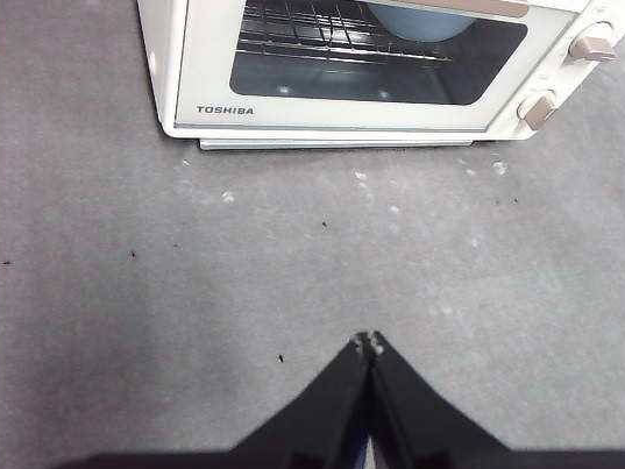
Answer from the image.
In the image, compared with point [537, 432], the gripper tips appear higher.
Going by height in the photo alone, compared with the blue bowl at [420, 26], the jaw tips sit lower.
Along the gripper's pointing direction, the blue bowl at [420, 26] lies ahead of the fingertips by 314 mm.
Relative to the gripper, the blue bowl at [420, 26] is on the right.
